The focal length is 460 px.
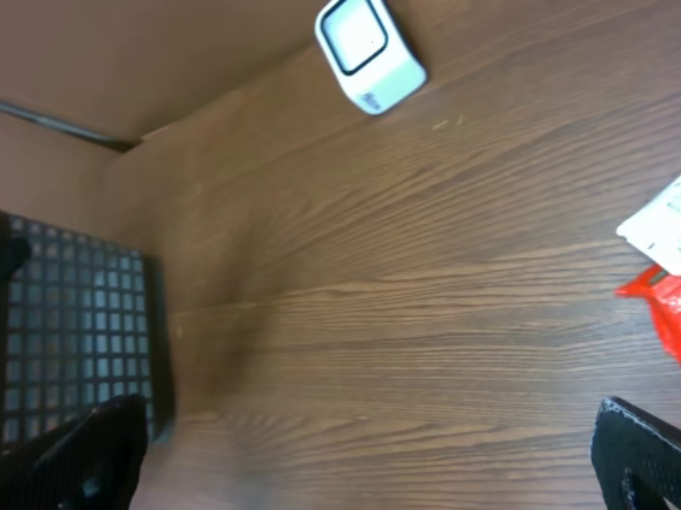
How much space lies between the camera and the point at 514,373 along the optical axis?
1.415ft

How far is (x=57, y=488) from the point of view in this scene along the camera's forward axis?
0.072m

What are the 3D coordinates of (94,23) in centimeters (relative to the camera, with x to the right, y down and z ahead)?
(-35.7, -33.8, 68.4)

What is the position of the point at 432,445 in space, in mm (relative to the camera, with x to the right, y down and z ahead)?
(96, 199, 475)

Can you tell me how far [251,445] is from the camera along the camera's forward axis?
2.126 feet

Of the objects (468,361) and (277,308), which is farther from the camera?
(277,308)

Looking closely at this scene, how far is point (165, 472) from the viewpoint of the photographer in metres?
0.769

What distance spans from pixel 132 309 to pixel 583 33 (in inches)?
29.29

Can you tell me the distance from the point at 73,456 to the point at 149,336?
775 mm

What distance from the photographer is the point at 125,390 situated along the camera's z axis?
28.32 inches

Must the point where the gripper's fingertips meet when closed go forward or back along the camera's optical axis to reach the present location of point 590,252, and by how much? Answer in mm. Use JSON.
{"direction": "forward", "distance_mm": 307}

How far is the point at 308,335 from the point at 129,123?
0.662m

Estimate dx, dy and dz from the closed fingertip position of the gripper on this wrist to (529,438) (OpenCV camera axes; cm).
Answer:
(17.0, 13.5, 31.9)

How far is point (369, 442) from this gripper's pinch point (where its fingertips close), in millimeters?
467

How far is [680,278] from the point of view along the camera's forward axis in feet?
1.071

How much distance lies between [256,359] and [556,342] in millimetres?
415

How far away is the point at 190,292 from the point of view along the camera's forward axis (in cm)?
79.8

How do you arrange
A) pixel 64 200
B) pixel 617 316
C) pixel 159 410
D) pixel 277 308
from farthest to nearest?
pixel 64 200, pixel 159 410, pixel 277 308, pixel 617 316

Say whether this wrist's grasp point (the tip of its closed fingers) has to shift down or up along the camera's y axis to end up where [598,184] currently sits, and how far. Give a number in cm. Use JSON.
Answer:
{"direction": "up", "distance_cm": 9.9}

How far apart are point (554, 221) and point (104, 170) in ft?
3.348

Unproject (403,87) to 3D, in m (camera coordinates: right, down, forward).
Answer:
(0.076, -0.201, 0.544)

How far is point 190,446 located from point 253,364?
0.194 meters

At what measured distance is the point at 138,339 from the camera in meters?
0.771

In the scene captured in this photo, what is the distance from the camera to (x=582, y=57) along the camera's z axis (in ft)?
1.417

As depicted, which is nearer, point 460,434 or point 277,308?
point 460,434

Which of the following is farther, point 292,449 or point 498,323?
point 292,449

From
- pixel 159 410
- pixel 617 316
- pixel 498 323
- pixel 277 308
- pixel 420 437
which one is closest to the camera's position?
pixel 617 316
